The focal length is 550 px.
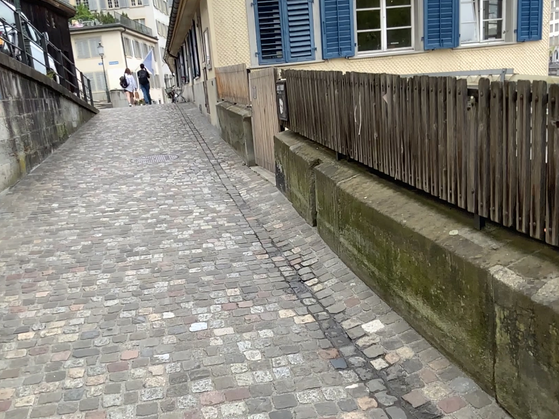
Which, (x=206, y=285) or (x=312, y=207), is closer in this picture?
(x=206, y=285)

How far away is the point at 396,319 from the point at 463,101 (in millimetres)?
1226

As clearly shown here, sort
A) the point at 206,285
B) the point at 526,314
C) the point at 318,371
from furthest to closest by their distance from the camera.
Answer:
the point at 206,285 → the point at 318,371 → the point at 526,314

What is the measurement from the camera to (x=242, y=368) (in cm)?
265

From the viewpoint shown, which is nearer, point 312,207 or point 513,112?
point 513,112

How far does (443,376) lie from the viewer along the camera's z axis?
8.07 ft

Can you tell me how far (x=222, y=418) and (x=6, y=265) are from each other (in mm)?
2700

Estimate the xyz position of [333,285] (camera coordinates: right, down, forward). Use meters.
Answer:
(0.35, 0.49, 3.51)

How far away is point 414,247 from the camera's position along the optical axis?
2.71 meters

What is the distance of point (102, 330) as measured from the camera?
3.11m

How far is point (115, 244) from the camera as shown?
4.57 metres

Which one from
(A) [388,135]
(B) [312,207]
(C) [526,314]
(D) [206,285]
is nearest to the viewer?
(C) [526,314]

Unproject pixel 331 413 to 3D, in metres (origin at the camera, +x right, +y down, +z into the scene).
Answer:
(0.22, 0.86, 2.30)

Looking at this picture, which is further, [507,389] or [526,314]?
[507,389]

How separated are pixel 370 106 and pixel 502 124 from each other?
1.31m

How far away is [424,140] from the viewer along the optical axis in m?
2.79

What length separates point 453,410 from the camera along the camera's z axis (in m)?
2.24

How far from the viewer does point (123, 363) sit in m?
2.74

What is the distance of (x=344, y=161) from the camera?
13.6ft

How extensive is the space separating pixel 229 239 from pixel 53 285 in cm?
142

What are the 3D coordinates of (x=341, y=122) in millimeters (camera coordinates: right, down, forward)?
(439, -616, 3923)

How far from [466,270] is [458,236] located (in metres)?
0.23

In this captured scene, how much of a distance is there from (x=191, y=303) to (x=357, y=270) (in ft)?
3.55
